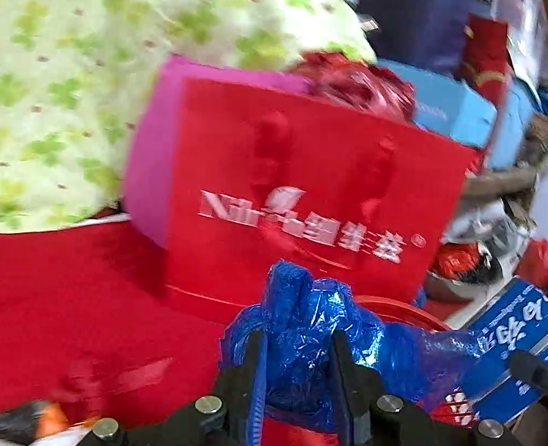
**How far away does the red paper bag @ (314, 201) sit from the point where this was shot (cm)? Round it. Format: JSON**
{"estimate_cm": 39}

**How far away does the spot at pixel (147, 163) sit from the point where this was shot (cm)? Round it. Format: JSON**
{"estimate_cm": 59}

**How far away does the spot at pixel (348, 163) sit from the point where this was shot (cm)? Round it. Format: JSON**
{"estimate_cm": 36}

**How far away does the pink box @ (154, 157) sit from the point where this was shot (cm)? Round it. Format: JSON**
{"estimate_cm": 58}

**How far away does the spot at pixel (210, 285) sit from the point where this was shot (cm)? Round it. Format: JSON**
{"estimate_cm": 45}

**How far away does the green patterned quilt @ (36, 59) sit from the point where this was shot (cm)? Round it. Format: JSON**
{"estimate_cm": 67}

